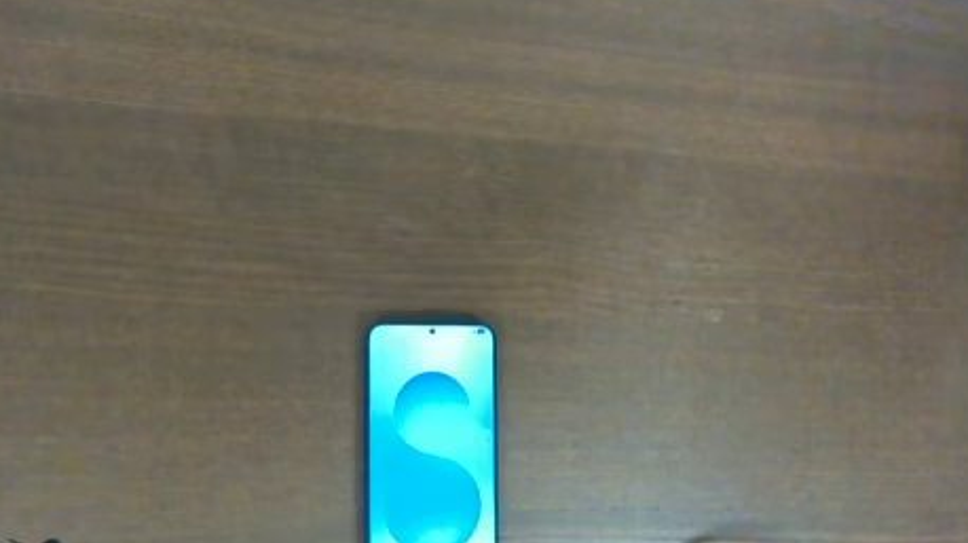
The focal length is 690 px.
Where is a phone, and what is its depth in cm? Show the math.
Location: (427, 360)
Edge pixels: (368, 465), (497, 465)
Apparent size = 497 - 368 = 129 px
Real size: about 7.4 cm
Distance from the camera = focal length * real size / apparent size = 690 * 7.4 / 129 = 39.6 cm
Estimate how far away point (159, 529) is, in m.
0.362
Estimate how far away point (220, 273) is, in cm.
37.6
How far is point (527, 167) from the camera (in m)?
0.418
